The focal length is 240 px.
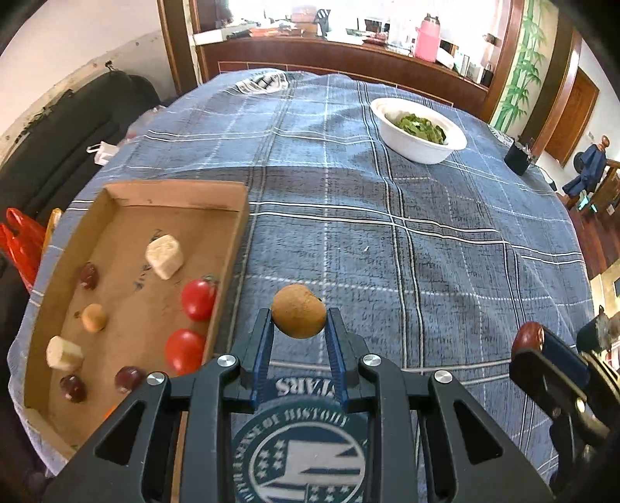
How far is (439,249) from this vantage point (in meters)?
0.220

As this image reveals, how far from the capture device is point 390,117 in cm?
30.7

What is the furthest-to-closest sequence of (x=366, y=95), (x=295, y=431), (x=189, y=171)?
(x=366, y=95)
(x=189, y=171)
(x=295, y=431)

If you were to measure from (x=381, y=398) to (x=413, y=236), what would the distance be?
0.197m

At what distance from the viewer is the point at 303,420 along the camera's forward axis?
0.142 meters

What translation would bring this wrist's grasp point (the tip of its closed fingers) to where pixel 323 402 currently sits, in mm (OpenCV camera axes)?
(19, 74, 19)

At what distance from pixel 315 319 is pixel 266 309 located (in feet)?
0.080

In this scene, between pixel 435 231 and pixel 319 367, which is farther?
pixel 435 231

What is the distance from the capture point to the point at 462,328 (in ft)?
0.571

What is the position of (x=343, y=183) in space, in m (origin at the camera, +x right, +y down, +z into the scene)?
(0.051, -0.079, 0.259)

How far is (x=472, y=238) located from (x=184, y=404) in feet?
0.996

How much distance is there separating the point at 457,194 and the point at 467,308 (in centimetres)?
16.8

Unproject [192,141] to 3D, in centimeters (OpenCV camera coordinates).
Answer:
(-16.6, -17.8, 32.0)

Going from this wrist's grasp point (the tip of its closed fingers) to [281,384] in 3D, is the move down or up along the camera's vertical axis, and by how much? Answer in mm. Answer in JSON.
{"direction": "down", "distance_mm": 61}

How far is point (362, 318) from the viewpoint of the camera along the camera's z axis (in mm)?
184

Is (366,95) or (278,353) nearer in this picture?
(278,353)

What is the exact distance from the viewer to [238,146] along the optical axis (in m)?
0.303

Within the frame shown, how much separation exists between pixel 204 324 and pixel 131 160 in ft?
0.953

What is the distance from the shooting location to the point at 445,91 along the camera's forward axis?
20.44 inches

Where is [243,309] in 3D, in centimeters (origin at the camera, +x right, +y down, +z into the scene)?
(-4.4, 4.5, 18.8)

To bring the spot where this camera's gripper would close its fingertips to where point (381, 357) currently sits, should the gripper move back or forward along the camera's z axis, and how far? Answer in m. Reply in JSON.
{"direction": "back", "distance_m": 0.053}

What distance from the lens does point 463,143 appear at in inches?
9.88

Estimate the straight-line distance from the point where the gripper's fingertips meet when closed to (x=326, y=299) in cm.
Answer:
6.7

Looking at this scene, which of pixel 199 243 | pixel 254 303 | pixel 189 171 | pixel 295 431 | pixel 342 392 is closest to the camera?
pixel 342 392

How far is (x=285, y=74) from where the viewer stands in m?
0.447

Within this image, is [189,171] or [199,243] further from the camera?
[189,171]

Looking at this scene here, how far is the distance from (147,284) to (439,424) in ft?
0.767
